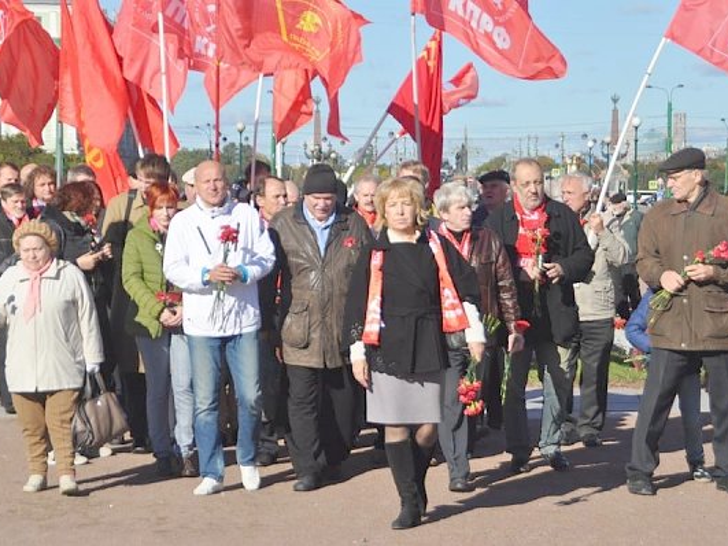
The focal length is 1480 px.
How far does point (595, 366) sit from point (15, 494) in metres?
4.21

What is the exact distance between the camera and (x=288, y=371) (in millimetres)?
9183

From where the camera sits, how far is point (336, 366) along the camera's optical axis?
9155 millimetres

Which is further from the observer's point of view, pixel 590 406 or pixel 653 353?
pixel 590 406

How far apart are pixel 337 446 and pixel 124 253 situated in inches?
72.4

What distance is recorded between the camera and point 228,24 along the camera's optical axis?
12331 mm

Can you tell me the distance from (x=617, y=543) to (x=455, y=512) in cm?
113

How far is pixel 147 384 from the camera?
31.3ft

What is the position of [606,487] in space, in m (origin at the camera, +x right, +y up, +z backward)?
(1.46, -1.29, -8.91)

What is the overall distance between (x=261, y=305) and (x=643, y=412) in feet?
8.07

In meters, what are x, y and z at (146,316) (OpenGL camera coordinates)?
(-1.36, -0.27, -9.21)

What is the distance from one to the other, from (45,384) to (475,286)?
8.52 ft

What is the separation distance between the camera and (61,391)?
8699mm

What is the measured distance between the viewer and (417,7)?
12498mm

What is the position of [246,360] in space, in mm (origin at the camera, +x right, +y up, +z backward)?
(-700, -517, -8774)

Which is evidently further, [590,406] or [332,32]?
[332,32]

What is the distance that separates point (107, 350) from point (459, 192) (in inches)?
107

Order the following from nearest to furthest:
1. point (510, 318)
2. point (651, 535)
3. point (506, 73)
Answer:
point (651, 535) → point (510, 318) → point (506, 73)

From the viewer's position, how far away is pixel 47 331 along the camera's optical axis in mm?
8612

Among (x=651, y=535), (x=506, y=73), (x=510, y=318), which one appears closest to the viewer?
(x=651, y=535)

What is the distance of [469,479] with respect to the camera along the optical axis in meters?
9.13

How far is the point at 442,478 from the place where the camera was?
30.4ft
